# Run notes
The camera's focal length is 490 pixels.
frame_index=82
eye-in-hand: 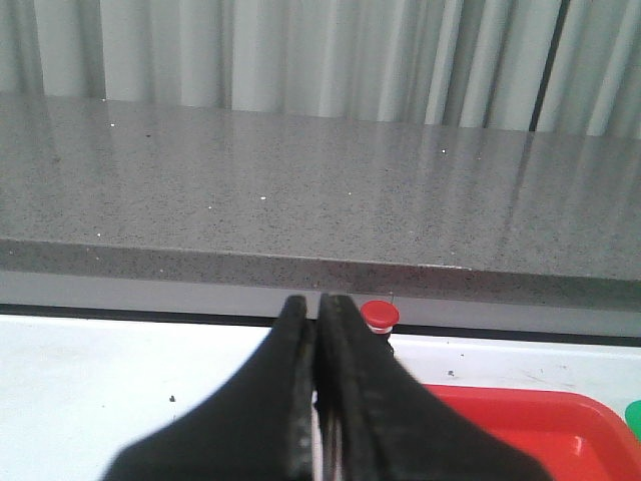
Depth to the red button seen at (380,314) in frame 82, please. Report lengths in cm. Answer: 47.9
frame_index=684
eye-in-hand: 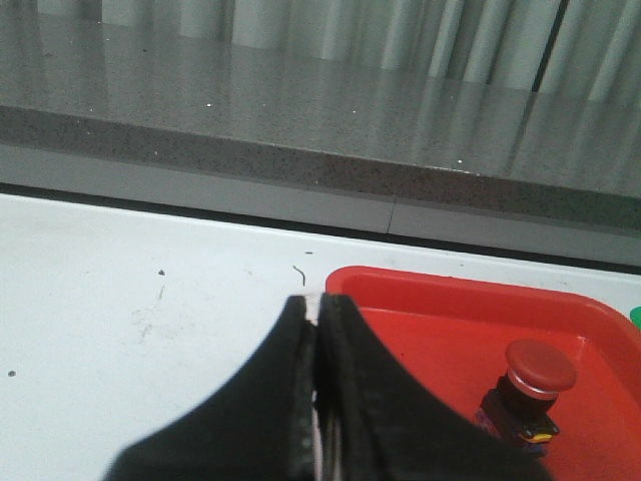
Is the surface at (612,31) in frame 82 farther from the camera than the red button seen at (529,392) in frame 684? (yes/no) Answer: Yes
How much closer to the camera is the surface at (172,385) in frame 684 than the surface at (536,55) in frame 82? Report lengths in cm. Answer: 74.9
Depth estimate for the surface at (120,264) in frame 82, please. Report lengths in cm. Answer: 53.4
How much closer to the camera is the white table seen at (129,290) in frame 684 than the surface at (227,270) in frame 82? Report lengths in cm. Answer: 12.9
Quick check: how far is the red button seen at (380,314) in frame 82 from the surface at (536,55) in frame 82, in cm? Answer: 84.6
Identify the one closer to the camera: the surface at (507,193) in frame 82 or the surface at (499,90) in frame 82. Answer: surface at (507,193) in frame 82
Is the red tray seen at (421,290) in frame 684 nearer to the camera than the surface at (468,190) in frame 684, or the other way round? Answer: red tray seen at (421,290) in frame 684
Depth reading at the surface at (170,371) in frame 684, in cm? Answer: 33.4
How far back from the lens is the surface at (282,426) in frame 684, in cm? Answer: 6.5
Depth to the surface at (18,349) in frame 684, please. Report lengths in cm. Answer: 33.2
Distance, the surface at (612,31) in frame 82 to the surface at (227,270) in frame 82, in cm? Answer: 100.4
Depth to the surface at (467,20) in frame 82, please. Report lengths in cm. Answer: 106.5
